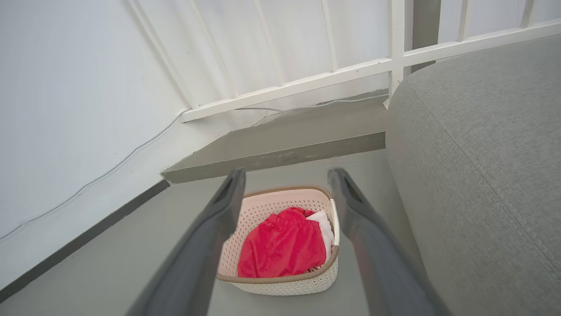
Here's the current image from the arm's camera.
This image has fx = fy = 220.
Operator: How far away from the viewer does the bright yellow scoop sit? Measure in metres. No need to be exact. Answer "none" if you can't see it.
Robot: none
Operator: What's the distance from my viewpoint to the point at column 95, row 158? Measure in metres. No need to be exact.
Robot: 0.79 meters.
Operator: Find the basket and give the pixel. Answer "none" if you can't see it.
Robot: column 284, row 283
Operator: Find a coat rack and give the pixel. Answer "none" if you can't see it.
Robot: none
